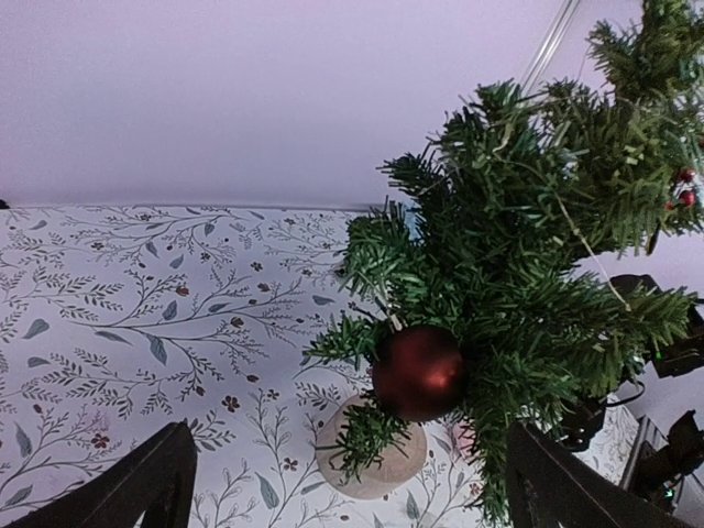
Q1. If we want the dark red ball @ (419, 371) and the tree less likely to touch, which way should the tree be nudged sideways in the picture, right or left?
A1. right

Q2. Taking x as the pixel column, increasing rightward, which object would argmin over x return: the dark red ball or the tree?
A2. the dark red ball

